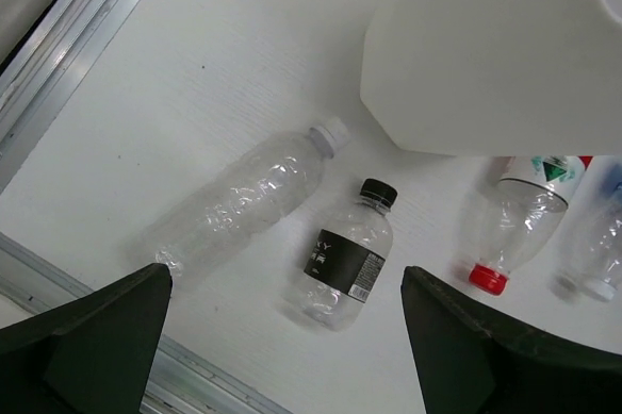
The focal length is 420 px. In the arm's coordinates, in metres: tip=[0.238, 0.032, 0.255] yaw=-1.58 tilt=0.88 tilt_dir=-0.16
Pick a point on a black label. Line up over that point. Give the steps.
Black label: pixel (341, 263)
Where the gripper would land: (250, 240)
Gap right in the picture: about 0.071 m
Gap up in the picture: about -0.016 m
Picture right, in the arm's axes = (cos(yaw), sin(yaw)) = (cos(-1.58), sin(-1.58)) = (-0.009, -1.000)
Picture up, in the arm's axes = (-sin(yaw), cos(yaw)) = (1.000, -0.009)
Move = gap right * picture right + gap up * picture up = 0.071 * (-0.009, -1.000) + (-0.016) * (1.000, -0.009) = (-0.017, -0.071) m
New position = tip + move = (0.238, 0.032) + (-0.017, -0.071) = (0.221, -0.039) m
Length of the move = sqrt((-0.017)^2 + (-0.071)^2) = 0.073 m
Lined up to begin with (within 0.02 m)? 0.073 >= 0.02, so no
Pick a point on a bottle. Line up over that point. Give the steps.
Bottle: pixel (537, 186)
Where the gripper would land: (250, 240)
Gap right in the picture: about 0.266 m
Gap up in the picture: about 0.050 m
Picture right, in the arm's axes = (cos(yaw), sin(yaw)) = (cos(-1.58), sin(-1.58)) = (-0.009, -1.000)
Picture up, in the arm's axes = (-sin(yaw), cos(yaw)) = (1.000, -0.009)
Move = gap right * picture right + gap up * picture up = 0.266 * (-0.009, -1.000) + 0.050 * (1.000, -0.009) = (0.048, -0.266) m
New position = tip + move = (0.238, 0.032) + (0.048, -0.266) = (0.286, -0.234) m
Length of the move = sqrt(0.048^2 + (-0.266)^2) = 0.270 m
Lined up to begin with (within 0.02 m)? 0.270 >= 0.02, so no
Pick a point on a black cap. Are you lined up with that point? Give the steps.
Black cap: pixel (374, 188)
Where the gripper would land: (250, 240)
Gap right in the picture: about 0.106 m
Gap up in the picture: about 0.047 m
Picture right, in the arm's axes = (cos(yaw), sin(yaw)) = (cos(-1.58), sin(-1.58)) = (-0.009, -1.000)
Picture up, in the arm's axes = (-sin(yaw), cos(yaw)) = (1.000, -0.009)
Move = gap right * picture right + gap up * picture up = 0.106 * (-0.009, -1.000) + 0.047 * (1.000, -0.009) = (0.046, -0.106) m
New position = tip + move = (0.238, 0.032) + (0.046, -0.106) = (0.284, -0.074) m
Length of the move = sqrt(0.046^2 + (-0.106)^2) = 0.116 m
Lined up (within 0.02 m)? 0.116 >= 0.02, so no
